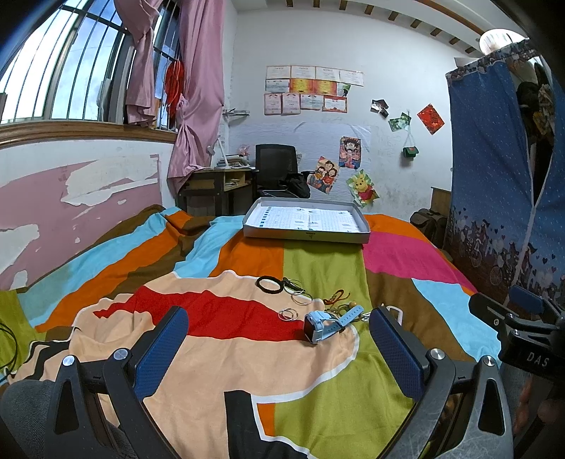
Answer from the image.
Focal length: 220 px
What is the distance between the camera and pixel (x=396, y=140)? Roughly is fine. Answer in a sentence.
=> Its depth is about 205 centimeters.
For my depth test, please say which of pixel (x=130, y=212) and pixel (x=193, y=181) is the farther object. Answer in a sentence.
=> Pixel (x=193, y=181) is deeper.
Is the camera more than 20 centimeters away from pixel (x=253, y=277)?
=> Yes
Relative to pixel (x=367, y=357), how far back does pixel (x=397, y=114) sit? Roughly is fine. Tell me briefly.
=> Close to 166 centimeters.
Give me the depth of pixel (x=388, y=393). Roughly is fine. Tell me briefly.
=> 21 centimeters or so.
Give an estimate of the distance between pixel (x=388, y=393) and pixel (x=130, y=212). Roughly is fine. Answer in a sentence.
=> They're about 123 centimeters apart.
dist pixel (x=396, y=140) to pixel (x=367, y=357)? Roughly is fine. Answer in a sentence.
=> That's roughly 257 centimeters.
